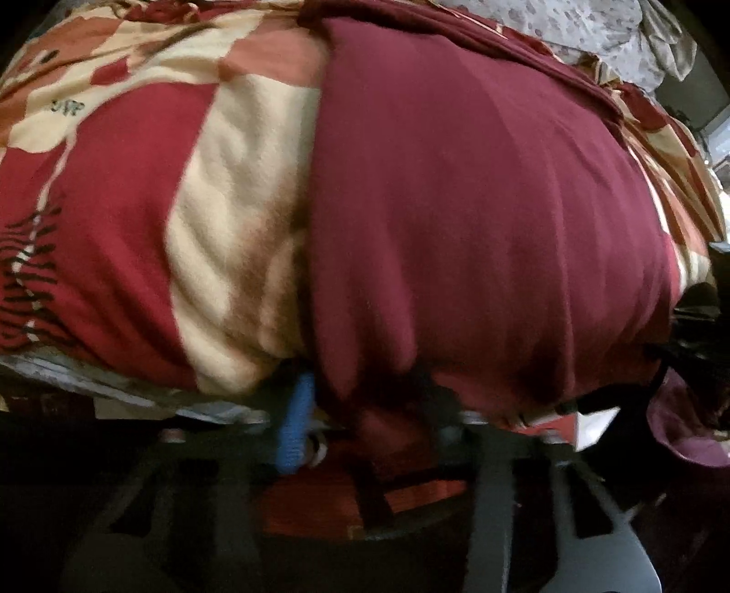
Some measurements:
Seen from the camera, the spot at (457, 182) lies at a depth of 4.4 in.
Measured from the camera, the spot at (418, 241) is 4.2 in away.
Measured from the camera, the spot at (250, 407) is 3.2 in away.
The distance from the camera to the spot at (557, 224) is 4.5 in.
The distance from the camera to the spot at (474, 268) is 4.3 in.
